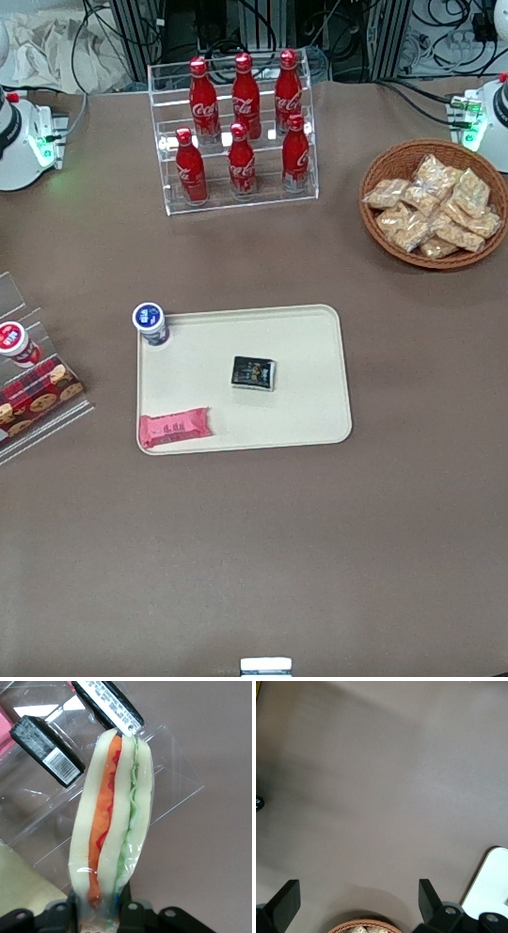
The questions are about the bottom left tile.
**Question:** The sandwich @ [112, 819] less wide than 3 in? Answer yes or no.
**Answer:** Yes.

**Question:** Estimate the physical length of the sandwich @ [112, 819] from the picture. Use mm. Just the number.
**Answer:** 149

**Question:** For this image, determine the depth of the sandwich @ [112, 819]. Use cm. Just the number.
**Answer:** 15.3

